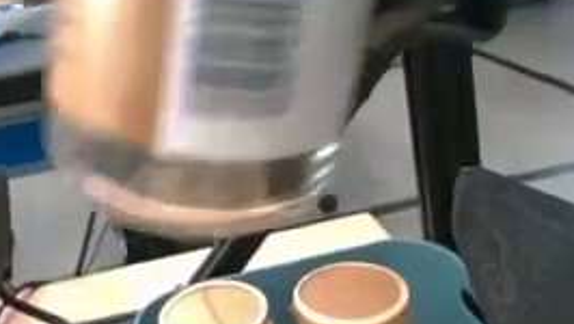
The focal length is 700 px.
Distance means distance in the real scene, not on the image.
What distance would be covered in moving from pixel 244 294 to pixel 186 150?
27.9 cm

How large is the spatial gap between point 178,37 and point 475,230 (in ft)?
0.173

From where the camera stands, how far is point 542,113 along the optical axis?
335.0 cm

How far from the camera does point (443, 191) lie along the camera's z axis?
0.515m

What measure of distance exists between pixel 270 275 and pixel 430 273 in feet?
0.359

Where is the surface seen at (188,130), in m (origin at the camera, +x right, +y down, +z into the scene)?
(-0.017, -0.005, 0.116)

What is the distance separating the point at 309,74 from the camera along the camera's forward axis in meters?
0.118

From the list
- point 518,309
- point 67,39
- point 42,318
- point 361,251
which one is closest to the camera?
point 518,309

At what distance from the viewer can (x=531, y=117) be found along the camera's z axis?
331.7cm

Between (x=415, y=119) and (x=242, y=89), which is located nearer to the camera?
(x=242, y=89)

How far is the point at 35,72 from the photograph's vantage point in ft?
2.889

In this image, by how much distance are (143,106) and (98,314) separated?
51.1 cm

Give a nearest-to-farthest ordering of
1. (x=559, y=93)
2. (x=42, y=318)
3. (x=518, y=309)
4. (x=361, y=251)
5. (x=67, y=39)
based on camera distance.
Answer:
(x=518, y=309)
(x=67, y=39)
(x=361, y=251)
(x=42, y=318)
(x=559, y=93)

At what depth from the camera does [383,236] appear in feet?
2.165

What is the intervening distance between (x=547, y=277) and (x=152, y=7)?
0.218ft

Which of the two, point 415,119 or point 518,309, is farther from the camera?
point 415,119

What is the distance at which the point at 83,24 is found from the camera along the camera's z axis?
0.378ft

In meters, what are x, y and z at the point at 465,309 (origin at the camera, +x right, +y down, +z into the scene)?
(0.105, 0.088, 0.461)

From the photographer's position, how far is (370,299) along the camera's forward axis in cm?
37.8

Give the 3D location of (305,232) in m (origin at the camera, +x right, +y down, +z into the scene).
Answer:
(0.014, 0.064, 0.680)

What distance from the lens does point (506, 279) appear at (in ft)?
0.330

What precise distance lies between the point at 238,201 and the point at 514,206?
46mm
